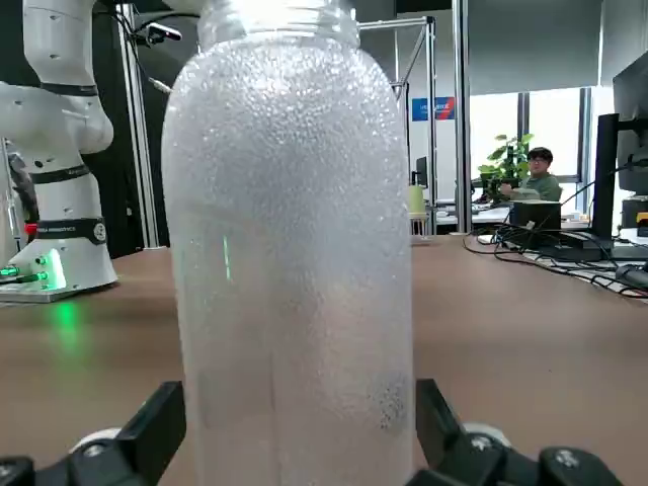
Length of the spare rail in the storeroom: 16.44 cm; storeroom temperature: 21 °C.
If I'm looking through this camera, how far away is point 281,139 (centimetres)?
11.2

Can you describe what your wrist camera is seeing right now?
A clear bottle with droplets on its surface stands upright between my two black gripper fingers, over a brown tabletop. A white robot arm with a glowing green light is on the left, and cables and monitors are on the right. In the background, a person sits near a leafy plant and bright windows.

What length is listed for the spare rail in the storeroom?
16.44 cm

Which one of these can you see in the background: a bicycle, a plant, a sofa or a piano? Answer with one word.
Plant

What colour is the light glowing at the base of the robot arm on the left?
The light is green.

